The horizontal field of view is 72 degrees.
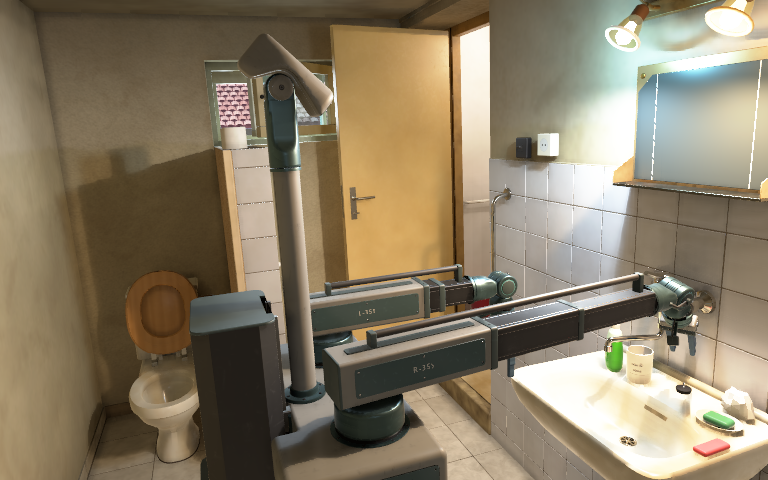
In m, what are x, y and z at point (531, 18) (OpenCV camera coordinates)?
(0.582, -0.874, 2.071)

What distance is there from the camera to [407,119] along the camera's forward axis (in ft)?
10.372

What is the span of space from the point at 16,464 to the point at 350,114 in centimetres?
217.2

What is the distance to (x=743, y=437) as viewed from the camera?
4.152 feet

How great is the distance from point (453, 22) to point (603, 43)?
5.120 ft

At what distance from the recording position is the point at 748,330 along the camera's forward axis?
1362 mm

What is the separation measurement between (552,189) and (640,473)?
1150 millimetres

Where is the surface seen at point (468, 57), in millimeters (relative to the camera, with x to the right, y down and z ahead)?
(605, -1307, 3758)

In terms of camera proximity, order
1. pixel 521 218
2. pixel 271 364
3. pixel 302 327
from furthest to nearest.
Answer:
1. pixel 521 218
2. pixel 302 327
3. pixel 271 364

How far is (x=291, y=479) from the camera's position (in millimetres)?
835

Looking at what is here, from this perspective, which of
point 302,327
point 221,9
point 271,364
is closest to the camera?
point 271,364

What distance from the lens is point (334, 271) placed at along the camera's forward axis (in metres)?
3.469

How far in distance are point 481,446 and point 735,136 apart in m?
1.945

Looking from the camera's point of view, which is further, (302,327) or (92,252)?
(92,252)

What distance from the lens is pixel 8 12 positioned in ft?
7.505

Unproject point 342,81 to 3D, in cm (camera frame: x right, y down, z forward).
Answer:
(-23.1, -88.2, 291.9)

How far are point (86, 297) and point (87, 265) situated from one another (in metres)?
0.188

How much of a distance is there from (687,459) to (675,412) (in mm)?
222

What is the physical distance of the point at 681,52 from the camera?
4.797 feet

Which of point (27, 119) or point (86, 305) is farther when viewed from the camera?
point (86, 305)

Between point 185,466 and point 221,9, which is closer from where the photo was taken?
point 185,466

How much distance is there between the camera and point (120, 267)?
303.0cm

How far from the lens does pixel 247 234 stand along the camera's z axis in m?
2.256
